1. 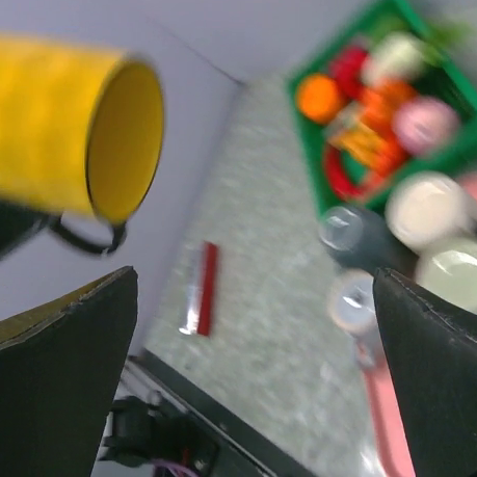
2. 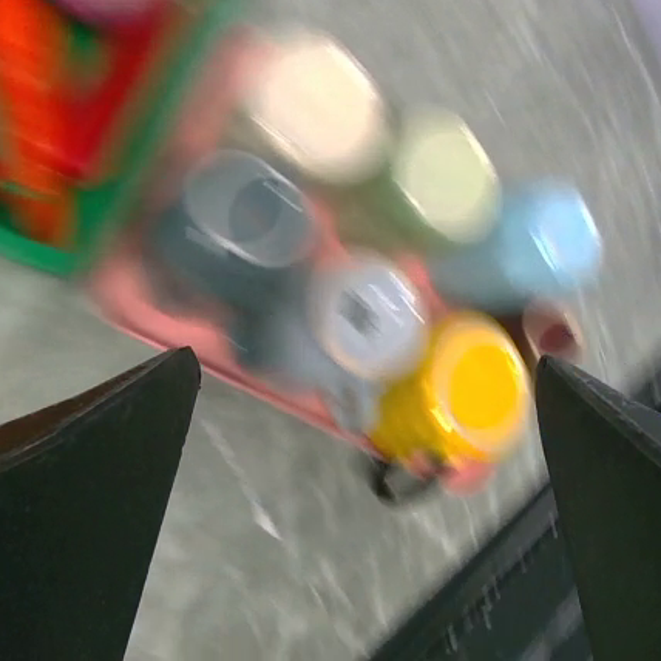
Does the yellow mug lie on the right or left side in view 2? Right
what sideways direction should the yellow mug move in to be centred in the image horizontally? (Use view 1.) Right
